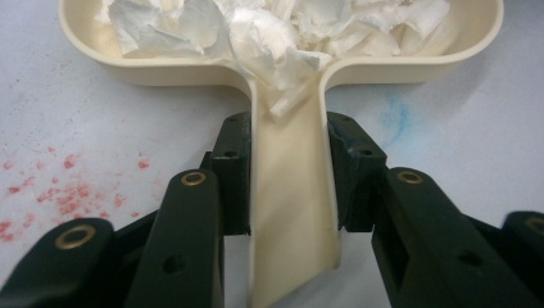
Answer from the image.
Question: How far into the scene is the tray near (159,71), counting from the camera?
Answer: 96 mm

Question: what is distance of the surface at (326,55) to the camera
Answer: 94 mm

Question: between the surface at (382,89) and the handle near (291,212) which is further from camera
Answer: The surface at (382,89)

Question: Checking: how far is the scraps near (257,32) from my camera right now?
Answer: 93 mm

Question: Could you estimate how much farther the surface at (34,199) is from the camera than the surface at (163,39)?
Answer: 20 mm

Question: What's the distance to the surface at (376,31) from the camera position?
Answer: 105 mm

